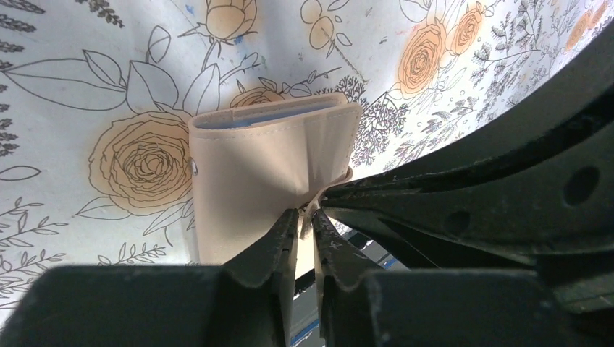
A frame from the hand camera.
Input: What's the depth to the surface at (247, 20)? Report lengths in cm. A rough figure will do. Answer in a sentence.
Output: It's about 10 cm away.
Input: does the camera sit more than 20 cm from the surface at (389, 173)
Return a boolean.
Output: false
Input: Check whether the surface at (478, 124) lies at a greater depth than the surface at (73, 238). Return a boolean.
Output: true
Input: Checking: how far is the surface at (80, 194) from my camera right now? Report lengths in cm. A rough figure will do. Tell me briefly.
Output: About 10 cm from the camera.
